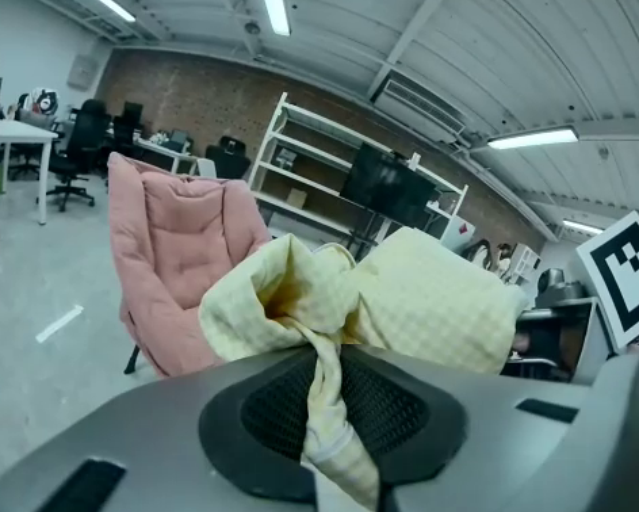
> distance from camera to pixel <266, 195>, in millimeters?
about 2934 millimeters
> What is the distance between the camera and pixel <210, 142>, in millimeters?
about 2970 millimeters
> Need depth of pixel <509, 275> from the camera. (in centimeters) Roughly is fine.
about 306 centimeters
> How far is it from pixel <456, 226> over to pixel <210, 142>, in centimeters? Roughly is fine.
about 435 centimeters
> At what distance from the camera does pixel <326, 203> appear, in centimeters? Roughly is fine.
about 334 centimeters
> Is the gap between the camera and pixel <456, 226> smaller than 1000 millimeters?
no
